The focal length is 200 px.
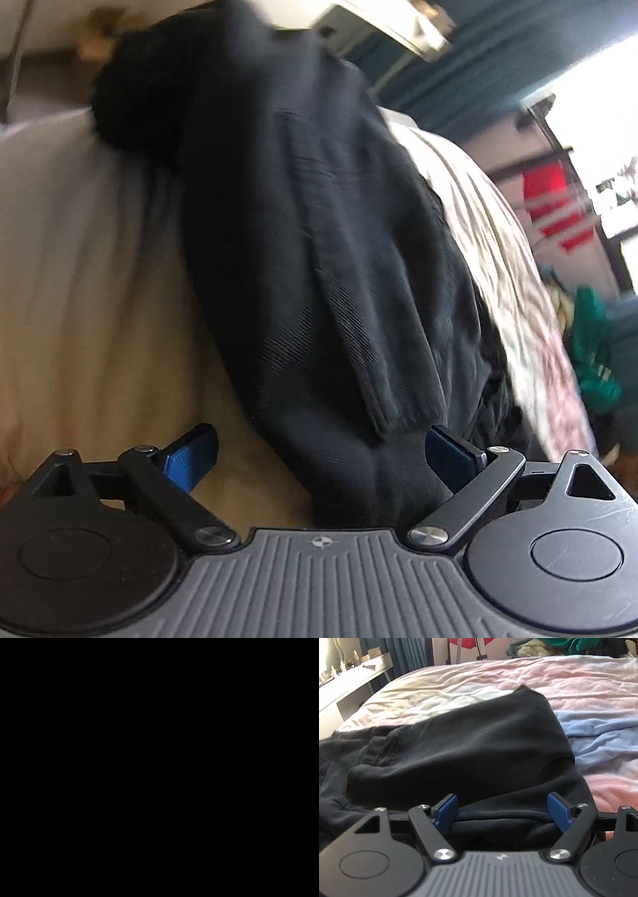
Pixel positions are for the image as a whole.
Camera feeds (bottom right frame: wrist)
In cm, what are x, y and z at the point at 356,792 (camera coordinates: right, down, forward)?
(-13.5, 2.9, 18.7)

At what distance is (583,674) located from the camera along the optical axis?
459mm

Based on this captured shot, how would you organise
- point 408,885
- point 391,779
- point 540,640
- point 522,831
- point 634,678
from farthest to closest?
point 540,640 > point 634,678 > point 391,779 > point 522,831 > point 408,885

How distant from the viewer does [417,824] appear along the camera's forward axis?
8.3cm

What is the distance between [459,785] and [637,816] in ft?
0.443

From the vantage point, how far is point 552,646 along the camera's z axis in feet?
3.873

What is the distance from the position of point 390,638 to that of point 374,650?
22.3 centimetres

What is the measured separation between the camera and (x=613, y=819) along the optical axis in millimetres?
79

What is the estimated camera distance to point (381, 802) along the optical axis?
0.179 metres

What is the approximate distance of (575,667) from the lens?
0.494 m

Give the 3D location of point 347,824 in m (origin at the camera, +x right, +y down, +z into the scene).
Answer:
(-0.119, 0.053, 0.145)

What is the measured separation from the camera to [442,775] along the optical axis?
17.1cm

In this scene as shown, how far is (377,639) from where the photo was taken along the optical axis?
145.7 centimetres

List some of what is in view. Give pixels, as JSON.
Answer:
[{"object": "pastel bedspread", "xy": [632, 697]}]

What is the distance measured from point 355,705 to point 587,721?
2.216 meters

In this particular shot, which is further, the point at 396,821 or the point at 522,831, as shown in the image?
the point at 522,831

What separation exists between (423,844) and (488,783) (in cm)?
10.3

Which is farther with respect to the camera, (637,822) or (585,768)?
(585,768)
